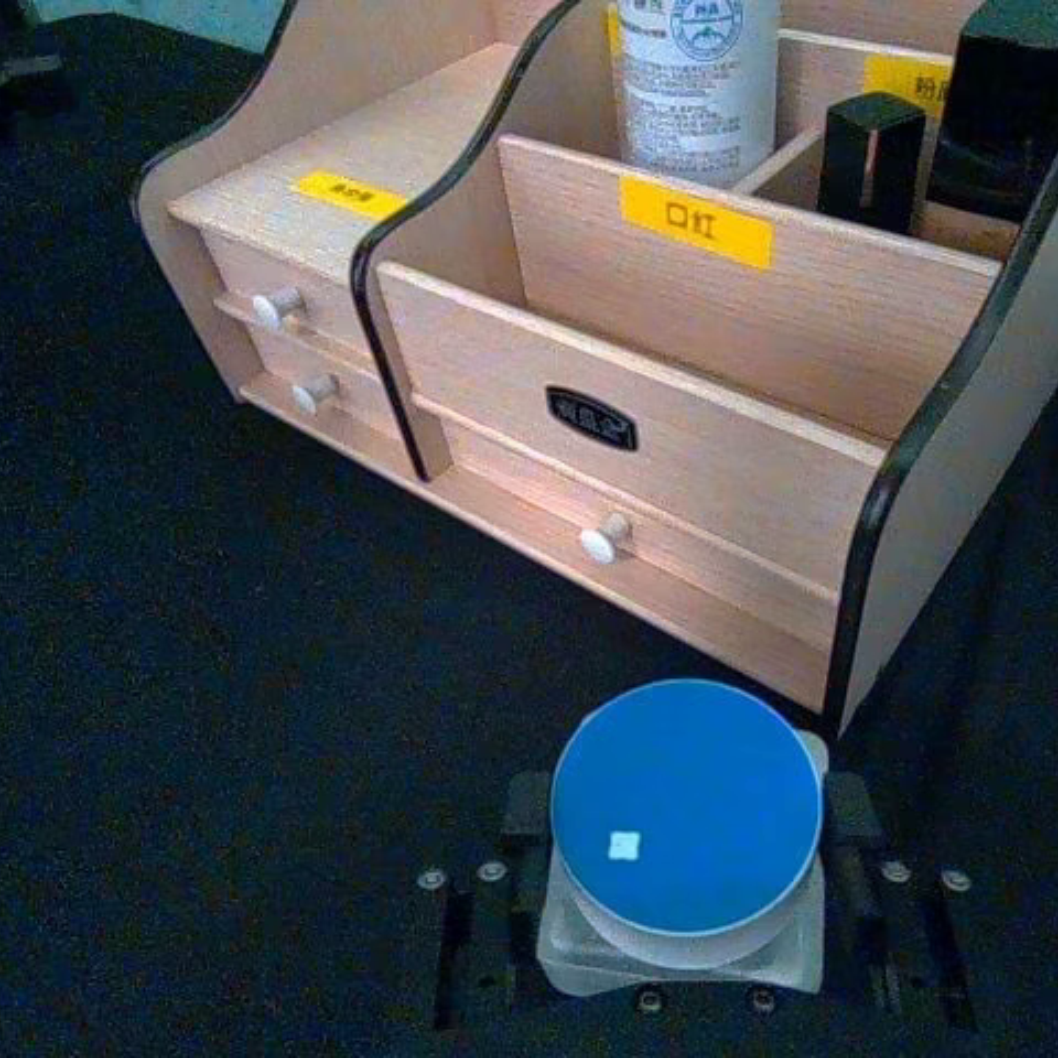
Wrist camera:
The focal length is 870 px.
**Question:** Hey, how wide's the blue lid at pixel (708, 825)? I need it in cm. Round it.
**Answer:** 4

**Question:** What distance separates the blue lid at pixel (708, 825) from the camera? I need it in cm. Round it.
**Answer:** 14

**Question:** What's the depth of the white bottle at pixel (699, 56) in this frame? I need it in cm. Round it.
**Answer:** 23

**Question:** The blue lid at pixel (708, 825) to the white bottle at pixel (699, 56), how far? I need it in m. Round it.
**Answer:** 0.19

